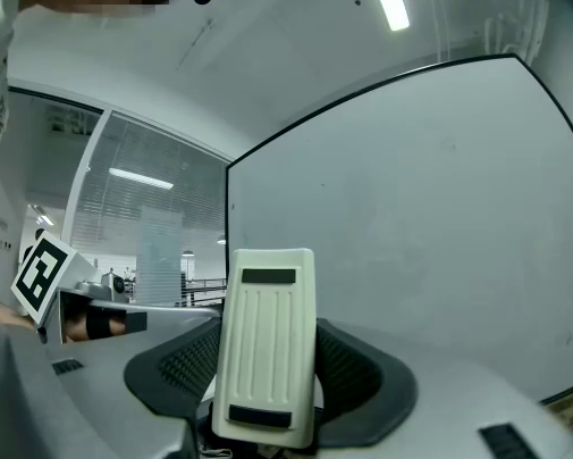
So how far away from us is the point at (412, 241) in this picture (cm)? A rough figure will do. 32 centimeters.
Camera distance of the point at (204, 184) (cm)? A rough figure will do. 142 centimeters.
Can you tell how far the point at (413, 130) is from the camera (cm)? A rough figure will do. 35 centimeters.
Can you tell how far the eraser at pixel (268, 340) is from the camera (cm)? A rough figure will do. 8 centimeters.
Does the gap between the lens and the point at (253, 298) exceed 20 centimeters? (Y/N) N.
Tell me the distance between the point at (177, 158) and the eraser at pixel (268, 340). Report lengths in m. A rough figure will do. 1.59 meters.
